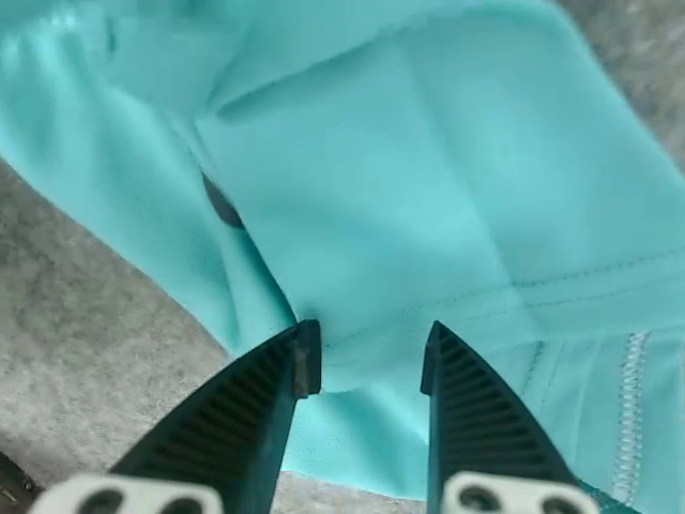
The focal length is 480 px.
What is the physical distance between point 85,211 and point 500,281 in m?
0.113

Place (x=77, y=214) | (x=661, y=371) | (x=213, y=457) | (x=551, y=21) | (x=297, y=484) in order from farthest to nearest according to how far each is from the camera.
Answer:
(x=297, y=484), (x=661, y=371), (x=77, y=214), (x=551, y=21), (x=213, y=457)

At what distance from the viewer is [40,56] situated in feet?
0.364

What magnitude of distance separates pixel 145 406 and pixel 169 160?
106 mm

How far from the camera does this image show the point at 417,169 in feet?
0.403

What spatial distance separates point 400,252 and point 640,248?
0.065 metres

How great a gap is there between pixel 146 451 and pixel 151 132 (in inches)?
3.00

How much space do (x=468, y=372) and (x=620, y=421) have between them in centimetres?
8.4

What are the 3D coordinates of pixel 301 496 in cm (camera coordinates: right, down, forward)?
(-2.2, 10.2, 20.8)

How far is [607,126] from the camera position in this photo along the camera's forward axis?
0.116 m

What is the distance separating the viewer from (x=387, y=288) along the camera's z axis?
0.457 ft

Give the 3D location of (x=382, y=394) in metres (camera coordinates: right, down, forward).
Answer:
(0.010, 0.045, 0.159)

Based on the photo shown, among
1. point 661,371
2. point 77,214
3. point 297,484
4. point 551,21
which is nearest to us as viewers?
point 551,21

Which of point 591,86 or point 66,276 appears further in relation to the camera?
point 66,276

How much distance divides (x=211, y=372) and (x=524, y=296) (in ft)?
0.356

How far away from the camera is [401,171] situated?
123 mm

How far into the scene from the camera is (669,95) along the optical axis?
0.365ft

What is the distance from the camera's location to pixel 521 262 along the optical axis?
0.136 meters

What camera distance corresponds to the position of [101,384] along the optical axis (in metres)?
0.178

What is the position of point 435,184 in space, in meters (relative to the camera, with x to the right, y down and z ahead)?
(0.021, -0.019, 0.125)

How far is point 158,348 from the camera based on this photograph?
0.546 feet

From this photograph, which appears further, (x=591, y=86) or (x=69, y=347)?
(x=69, y=347)

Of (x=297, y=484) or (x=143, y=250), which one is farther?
(x=297, y=484)
